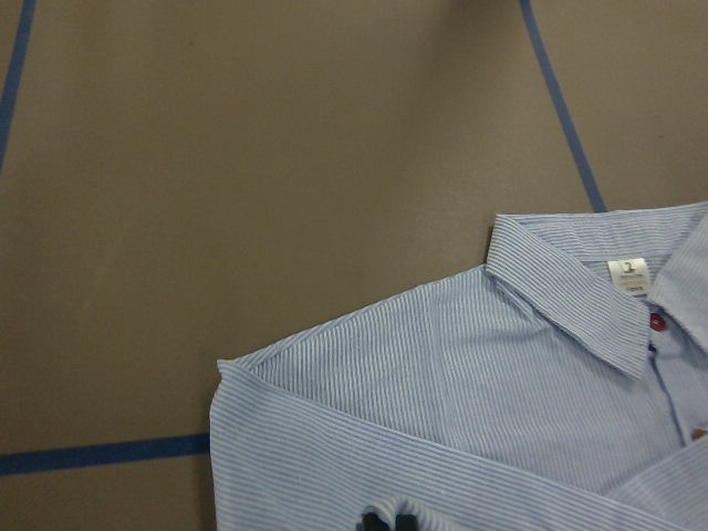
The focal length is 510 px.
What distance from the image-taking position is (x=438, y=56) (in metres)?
0.403

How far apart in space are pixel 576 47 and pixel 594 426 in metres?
0.310

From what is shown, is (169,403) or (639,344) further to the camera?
(639,344)

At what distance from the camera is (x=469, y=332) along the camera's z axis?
306 millimetres

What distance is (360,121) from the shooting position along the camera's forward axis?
1.209 ft

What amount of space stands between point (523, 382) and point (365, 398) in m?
0.092

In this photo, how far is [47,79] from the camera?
1.167 ft

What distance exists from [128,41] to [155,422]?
0.277 m

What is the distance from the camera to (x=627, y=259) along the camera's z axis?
0.340 metres

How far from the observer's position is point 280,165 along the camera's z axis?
1.131 feet

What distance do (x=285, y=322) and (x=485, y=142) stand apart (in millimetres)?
196

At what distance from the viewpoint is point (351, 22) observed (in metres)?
0.409

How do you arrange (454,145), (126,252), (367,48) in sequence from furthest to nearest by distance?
(367,48) → (454,145) → (126,252)

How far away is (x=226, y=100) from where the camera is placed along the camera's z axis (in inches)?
14.31

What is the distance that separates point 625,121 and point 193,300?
0.344m

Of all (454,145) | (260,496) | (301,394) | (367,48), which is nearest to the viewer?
(260,496)

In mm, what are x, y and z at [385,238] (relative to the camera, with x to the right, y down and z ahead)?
(20, -19, 330)

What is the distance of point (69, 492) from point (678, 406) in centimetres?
33.0

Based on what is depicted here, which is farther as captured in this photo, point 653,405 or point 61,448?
point 653,405

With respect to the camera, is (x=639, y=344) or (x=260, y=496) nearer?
(x=260, y=496)

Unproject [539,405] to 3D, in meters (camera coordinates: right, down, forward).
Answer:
(0.104, 0.077, 0.290)

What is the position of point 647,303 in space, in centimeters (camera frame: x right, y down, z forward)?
(18.5, 2.2, 32.4)

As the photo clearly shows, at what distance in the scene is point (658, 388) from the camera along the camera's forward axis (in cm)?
29.9
